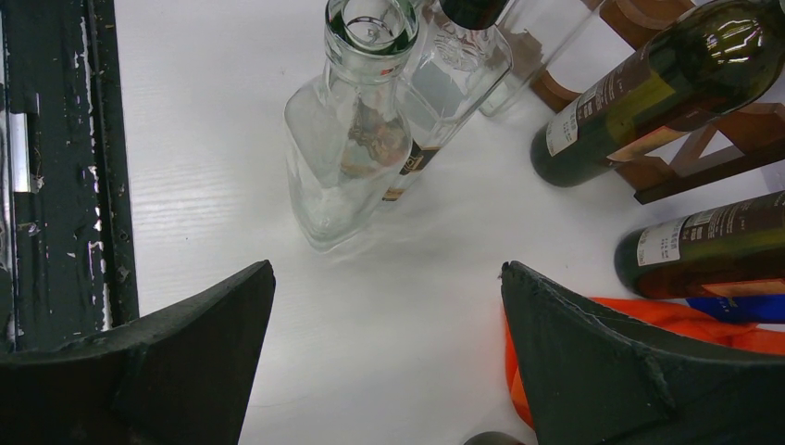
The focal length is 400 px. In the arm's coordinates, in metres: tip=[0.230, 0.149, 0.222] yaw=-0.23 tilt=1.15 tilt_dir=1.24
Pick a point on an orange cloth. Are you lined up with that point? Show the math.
Orange cloth: at (682, 320)
Going straight down, the gripper lands at: (333, 301)
Gap right in the picture ≈ 0.334 m
Gap up in the picture ≈ -0.016 m
Picture right, in the arm's axes = (cos(yaw), sin(yaw)) = (cos(-0.23), sin(-0.23)) = (0.974, -0.228)
Picture up, in the arm's axes = (-sin(yaw), cos(yaw)) = (0.228, 0.974)
Move = gap right · picture right + gap up · picture up = 0.334 · (0.974, -0.228) + (-0.016) · (0.228, 0.974) = (0.322, -0.092) m
New position = tip + move = (0.230, 0.149) + (0.322, -0.092) = (0.552, 0.057) m
Distance to move = √(0.322² + (-0.092)²) = 0.335 m
Lined up (within 0.02 m)? 0.335 ≥ 0.02, so no
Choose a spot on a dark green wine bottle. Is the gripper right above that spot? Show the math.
Dark green wine bottle: at (707, 67)
Going straight down, the gripper lands at: (333, 301)
Gap right in the picture ≈ 0.212 m
Gap up in the picture ≈ 0.136 m
Picture right, in the arm's axes = (cos(yaw), sin(yaw)) = (cos(-0.23), sin(-0.23)) = (0.974, -0.228)
Picture up, in the arm's axes = (-sin(yaw), cos(yaw)) = (0.228, 0.974)
Move = gap right · picture right + gap up · picture up = 0.212 · (0.974, -0.228) + 0.136 · (0.228, 0.974) = (0.237, 0.084) m
New position = tip + move = (0.230, 0.149) + (0.237, 0.084) = (0.467, 0.233) m
Distance to move = √(0.237² + 0.084²) = 0.251 m
Lined up (within 0.02 m)? 0.251 ≥ 0.02, so no
